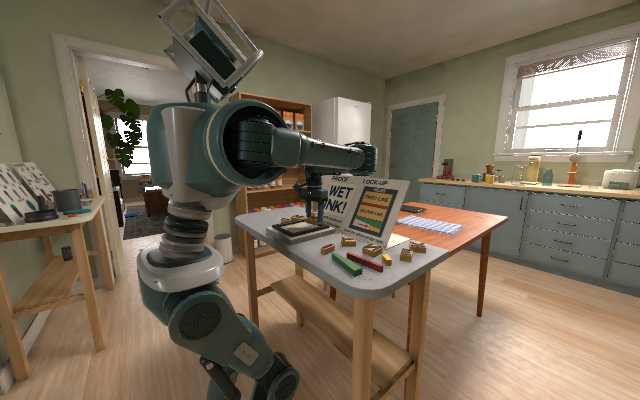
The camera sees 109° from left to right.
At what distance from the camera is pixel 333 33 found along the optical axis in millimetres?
2582

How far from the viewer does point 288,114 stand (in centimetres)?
272.8

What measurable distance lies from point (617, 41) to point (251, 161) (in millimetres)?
3690

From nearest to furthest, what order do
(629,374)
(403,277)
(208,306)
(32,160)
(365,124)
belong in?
(208,306) → (403,277) → (629,374) → (32,160) → (365,124)

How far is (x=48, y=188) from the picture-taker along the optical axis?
168.0 centimetres

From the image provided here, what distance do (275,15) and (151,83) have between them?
3.42m

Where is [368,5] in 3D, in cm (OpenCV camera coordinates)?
(44.6, -179.0, 210.9)

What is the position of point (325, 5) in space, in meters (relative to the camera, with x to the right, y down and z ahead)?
(0.051, -1.789, 2.107)

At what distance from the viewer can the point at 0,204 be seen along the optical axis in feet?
3.53

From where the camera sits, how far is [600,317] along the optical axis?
1672 millimetres

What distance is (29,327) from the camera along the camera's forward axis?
1.44 m

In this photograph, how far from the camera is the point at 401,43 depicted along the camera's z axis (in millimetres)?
2813

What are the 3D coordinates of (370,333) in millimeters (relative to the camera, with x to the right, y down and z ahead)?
(140, 371, 637)

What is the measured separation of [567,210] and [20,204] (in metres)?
4.02

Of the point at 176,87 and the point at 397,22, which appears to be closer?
the point at 397,22

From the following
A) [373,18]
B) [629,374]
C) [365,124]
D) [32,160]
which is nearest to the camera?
[629,374]

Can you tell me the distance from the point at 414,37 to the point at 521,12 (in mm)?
966

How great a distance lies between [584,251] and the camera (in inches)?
81.90

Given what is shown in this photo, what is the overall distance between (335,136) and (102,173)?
2.31 metres

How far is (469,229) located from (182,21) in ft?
9.73

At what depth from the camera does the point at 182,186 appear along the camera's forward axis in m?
0.52

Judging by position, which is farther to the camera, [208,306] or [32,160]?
[32,160]

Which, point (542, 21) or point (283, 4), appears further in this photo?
point (542, 21)
